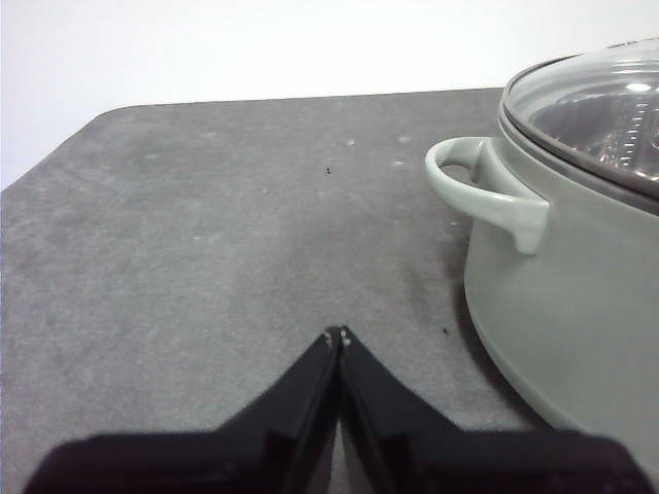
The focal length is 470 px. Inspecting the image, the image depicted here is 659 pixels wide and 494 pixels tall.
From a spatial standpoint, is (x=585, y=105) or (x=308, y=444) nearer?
(x=308, y=444)

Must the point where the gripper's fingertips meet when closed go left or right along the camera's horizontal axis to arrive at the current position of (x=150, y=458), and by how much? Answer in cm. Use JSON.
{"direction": "left", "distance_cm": 2.1}

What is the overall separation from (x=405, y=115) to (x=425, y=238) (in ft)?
1.047

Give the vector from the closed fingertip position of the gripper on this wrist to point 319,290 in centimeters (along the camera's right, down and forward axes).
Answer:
(-1.3, 0.5, 20.7)

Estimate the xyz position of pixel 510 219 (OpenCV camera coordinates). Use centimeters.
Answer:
(6.9, -1.1, 18.8)

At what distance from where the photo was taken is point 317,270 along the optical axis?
0.362 metres

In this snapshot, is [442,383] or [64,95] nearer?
[442,383]

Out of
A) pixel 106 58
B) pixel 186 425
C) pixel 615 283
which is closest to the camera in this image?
pixel 615 283

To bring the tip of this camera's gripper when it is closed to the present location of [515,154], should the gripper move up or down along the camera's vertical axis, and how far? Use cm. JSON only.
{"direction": "up", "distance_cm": 6.7}

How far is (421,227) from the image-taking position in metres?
0.405

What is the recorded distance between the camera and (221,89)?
29.48 inches

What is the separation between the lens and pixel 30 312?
33.5 cm

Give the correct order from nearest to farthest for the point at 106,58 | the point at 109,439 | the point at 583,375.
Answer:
the point at 109,439
the point at 583,375
the point at 106,58

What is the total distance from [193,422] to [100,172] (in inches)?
15.35

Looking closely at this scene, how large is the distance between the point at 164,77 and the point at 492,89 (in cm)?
51.6

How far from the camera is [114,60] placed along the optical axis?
72.4cm

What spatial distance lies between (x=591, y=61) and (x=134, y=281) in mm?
345

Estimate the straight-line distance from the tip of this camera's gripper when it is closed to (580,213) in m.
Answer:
0.104

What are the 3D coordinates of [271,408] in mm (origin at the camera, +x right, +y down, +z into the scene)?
(-12, 30, 86)

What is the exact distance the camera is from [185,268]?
0.371m

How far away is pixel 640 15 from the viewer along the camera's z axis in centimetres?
69.5

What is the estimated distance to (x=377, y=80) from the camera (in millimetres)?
747

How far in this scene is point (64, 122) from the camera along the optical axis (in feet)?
2.529

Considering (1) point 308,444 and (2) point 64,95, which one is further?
(2) point 64,95

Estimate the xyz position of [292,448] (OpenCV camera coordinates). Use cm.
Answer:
(-0.7, 3.0, 7.1)

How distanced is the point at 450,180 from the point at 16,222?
431 millimetres

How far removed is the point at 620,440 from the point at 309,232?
0.913 ft
